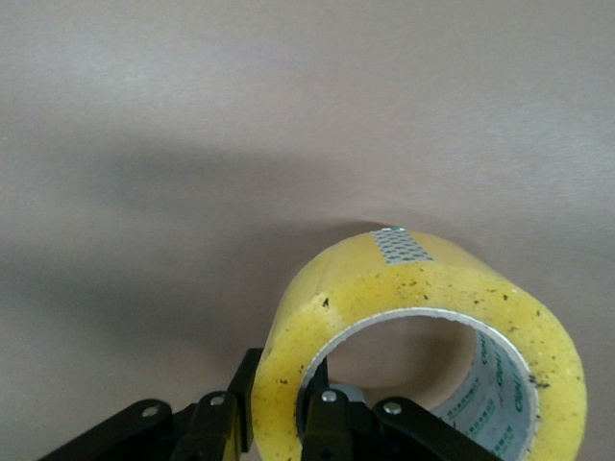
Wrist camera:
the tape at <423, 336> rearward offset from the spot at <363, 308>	7 centimetres
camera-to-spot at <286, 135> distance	18 centimetres
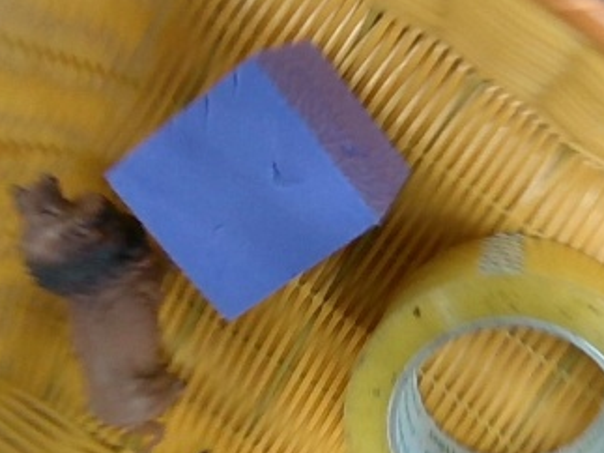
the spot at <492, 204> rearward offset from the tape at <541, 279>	4 centimetres
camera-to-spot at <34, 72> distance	26 centimetres
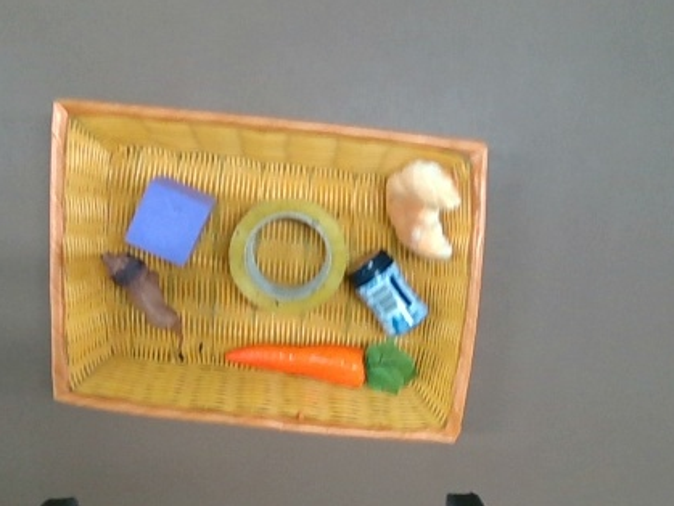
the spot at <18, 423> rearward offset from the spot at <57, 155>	9 centimetres
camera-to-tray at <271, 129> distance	55 centimetres
